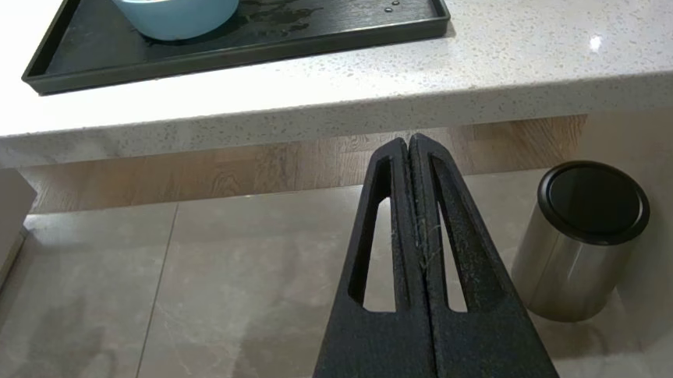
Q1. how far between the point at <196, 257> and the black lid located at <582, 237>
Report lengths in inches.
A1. 37.4 in

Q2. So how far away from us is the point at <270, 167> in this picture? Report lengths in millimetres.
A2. 1548 mm

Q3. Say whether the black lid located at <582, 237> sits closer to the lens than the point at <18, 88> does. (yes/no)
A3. no

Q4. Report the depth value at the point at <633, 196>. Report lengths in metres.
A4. 0.928 m

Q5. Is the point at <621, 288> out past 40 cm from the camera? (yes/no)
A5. yes

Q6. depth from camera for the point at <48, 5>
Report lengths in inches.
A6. 21.5 in

